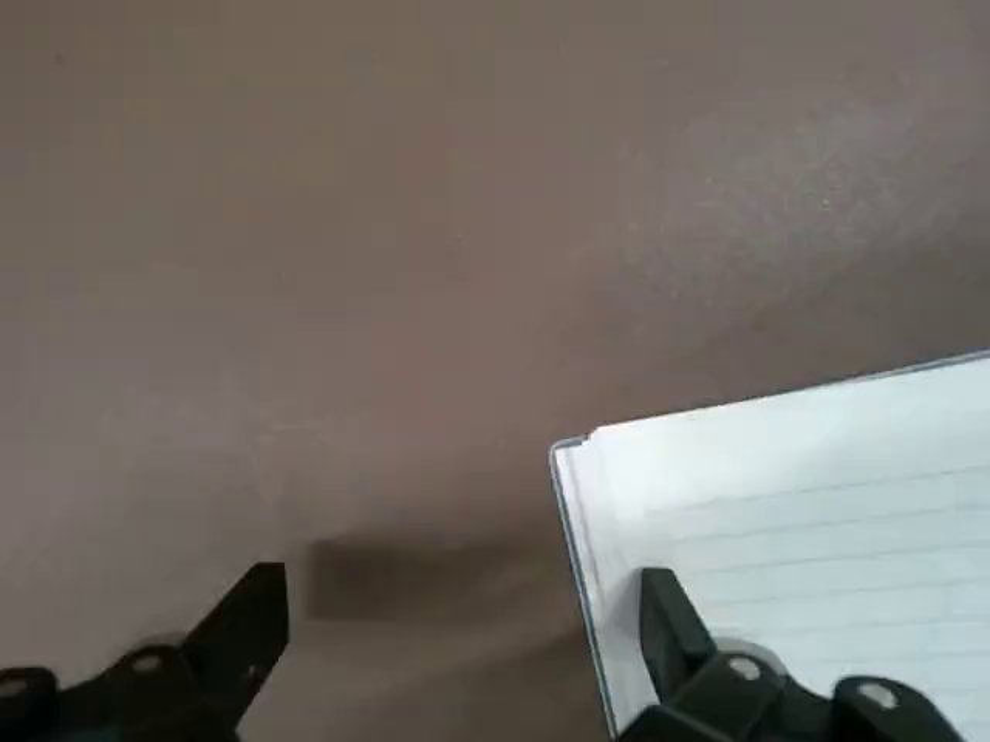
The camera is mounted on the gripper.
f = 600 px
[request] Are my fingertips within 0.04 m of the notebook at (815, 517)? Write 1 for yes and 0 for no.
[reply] 0
